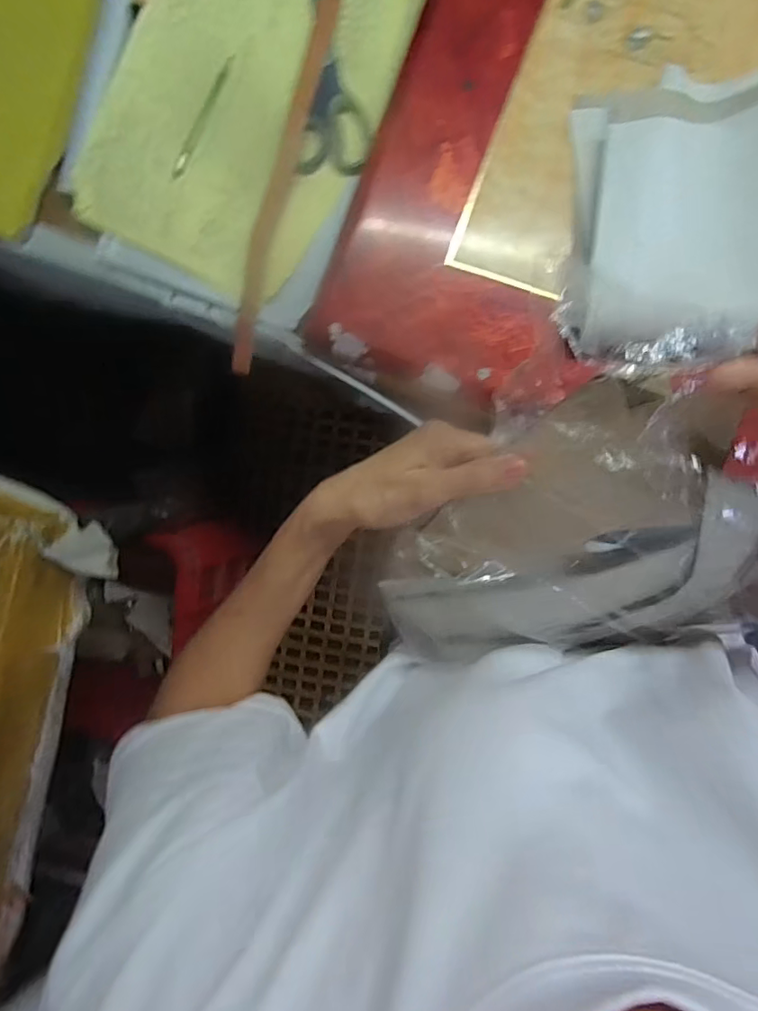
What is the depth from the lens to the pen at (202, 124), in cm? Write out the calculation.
Edge pixels: (231, 56), (173, 180)
Physical size parallel to the image plane ≈ 13.0 cm
Size in pixels = sqrt((231 - 173)^2 + (180 - 56)^2) = 137 px
Focal length ≈ 530 px
Depth = focal length * physical size / size in pixels = 530 * 13.0 / 137 = 50.3 cm
